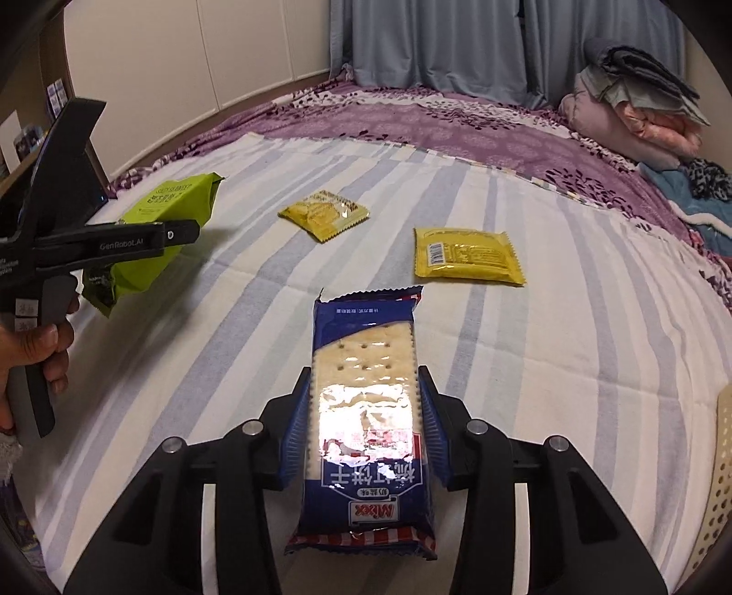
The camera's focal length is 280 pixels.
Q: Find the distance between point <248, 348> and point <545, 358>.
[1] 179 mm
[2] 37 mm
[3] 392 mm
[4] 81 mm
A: [1]
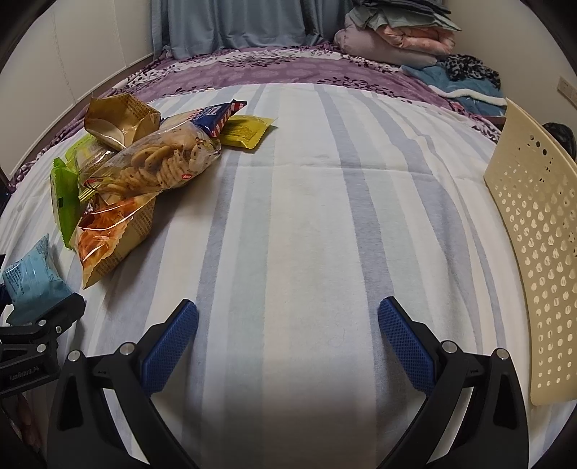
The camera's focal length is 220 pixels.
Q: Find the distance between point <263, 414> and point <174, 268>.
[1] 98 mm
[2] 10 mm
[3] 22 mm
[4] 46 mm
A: [1]
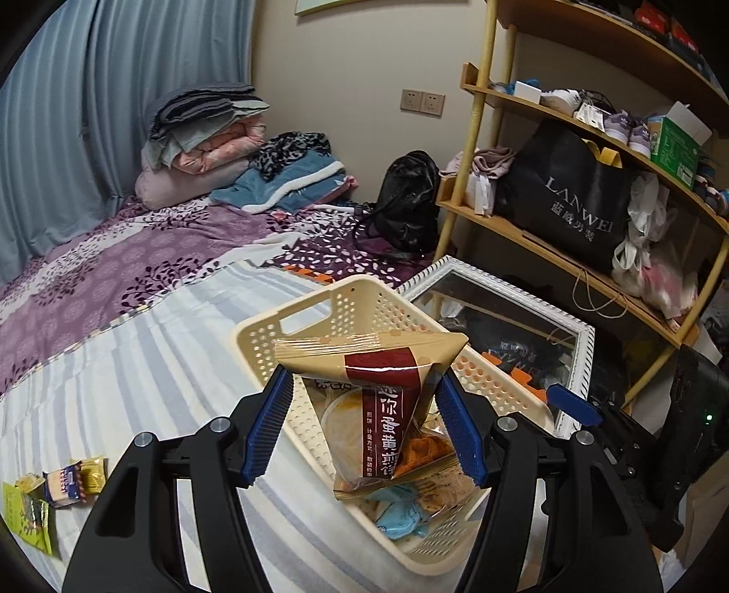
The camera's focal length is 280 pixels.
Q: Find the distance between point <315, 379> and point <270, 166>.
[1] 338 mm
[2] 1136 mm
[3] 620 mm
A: [2]
